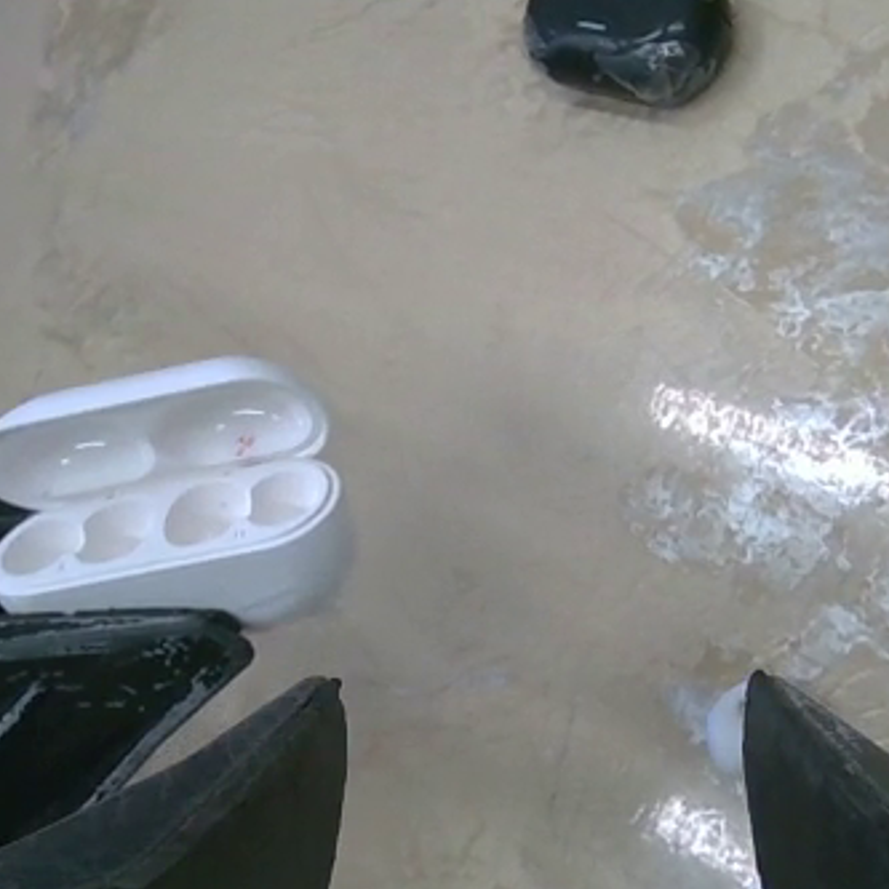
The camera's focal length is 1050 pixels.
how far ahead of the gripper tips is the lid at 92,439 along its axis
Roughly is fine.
Roughly 2 in ahead of the tips.
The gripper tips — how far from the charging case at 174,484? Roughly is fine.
That's about 3 in.
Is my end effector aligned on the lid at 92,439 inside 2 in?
No
